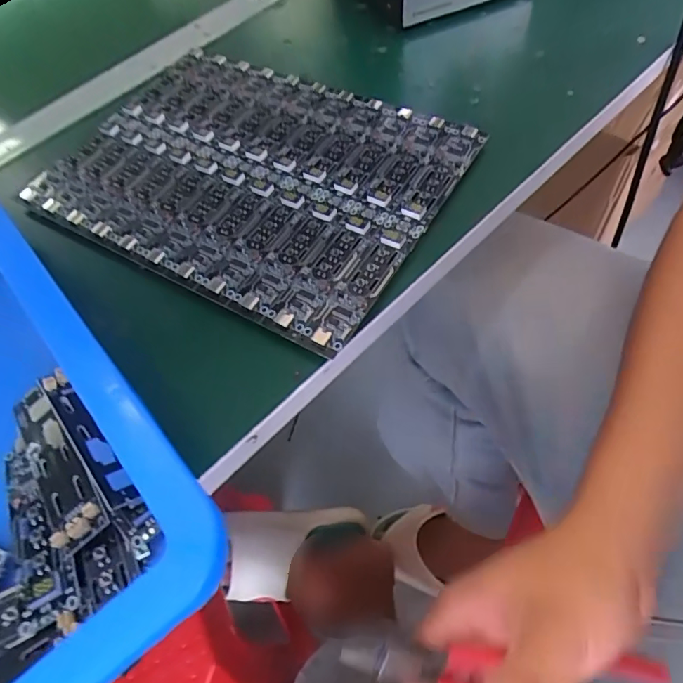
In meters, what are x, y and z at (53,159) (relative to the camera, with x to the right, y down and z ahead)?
(-0.203, -0.128, 0.364)

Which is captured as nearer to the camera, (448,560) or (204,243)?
(204,243)

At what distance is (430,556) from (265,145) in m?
0.571

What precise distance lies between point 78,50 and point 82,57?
0.015m

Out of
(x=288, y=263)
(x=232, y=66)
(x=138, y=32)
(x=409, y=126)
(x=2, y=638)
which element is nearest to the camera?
(x=2, y=638)

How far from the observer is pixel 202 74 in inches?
15.76

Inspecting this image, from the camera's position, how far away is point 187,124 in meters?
0.367

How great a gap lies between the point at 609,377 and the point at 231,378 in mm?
264

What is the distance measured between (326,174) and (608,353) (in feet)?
0.760

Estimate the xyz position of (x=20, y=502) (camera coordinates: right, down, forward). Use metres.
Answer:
(-0.144, 0.072, 0.231)

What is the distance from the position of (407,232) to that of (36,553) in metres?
0.238

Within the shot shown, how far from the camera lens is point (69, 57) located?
1186 mm

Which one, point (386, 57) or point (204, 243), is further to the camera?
point (386, 57)

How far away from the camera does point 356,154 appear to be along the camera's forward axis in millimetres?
335

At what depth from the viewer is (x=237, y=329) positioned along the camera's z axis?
0.921ft

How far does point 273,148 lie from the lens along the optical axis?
34.4cm

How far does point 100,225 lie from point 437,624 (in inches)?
11.78

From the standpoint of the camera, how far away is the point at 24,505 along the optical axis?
23.0cm

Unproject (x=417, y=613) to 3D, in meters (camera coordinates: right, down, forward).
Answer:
(0.116, 0.419, 0.793)

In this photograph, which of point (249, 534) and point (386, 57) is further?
point (249, 534)

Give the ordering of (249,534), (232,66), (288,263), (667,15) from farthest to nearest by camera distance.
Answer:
1. (249,534)
2. (667,15)
3. (232,66)
4. (288,263)

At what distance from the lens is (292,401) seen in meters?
0.260

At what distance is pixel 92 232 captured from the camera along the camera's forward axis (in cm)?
32.0
